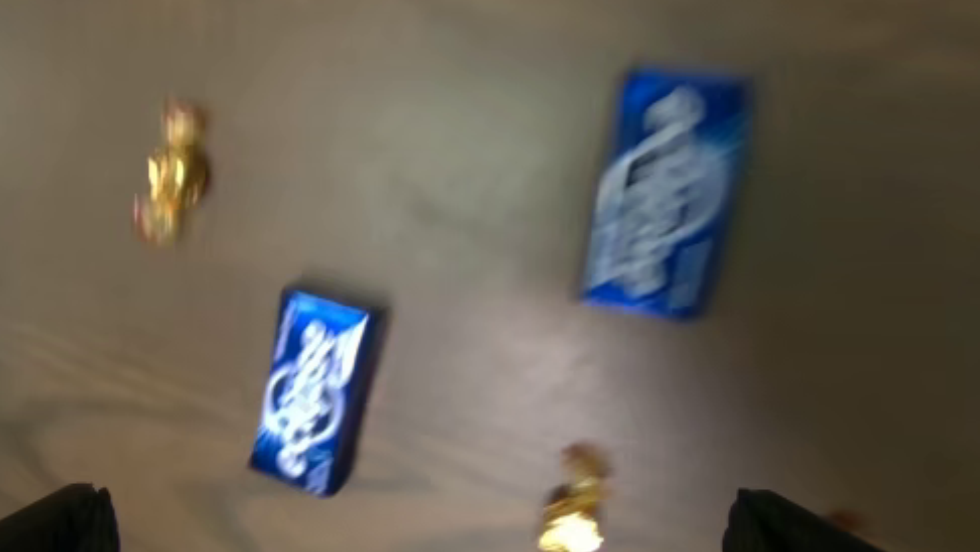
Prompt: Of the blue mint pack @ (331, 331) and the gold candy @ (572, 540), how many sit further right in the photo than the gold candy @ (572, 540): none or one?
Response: None.

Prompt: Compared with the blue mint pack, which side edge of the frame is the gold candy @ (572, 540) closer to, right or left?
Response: Right.

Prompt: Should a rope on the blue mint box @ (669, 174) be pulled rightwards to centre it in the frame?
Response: No.

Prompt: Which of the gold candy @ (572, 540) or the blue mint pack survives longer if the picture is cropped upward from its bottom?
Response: The blue mint pack.

